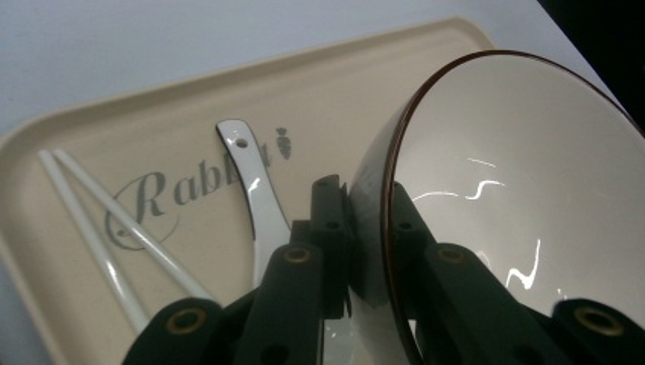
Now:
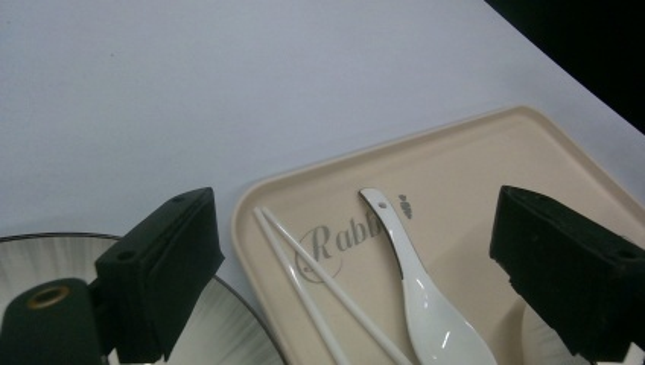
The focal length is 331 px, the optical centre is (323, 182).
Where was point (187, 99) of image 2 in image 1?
out of view
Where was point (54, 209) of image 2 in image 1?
out of view
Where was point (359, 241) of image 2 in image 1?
[210, 190]
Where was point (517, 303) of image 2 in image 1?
hidden
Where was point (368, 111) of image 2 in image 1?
[253, 14]
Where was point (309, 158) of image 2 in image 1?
[151, 78]
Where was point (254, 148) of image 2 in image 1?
[60, 61]
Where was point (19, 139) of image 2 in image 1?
out of view
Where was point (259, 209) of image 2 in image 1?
[48, 152]
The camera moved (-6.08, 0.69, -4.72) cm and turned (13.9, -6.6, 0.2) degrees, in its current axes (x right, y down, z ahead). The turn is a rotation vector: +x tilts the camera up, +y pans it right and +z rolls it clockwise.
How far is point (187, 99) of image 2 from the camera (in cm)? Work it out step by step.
Match in image 1: out of view, so can't triangulate
Depth by eye ≈ 23.5 cm
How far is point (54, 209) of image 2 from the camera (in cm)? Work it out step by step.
Match in image 1: out of view, so can't triangulate
Depth by eye ≈ 16.6 cm
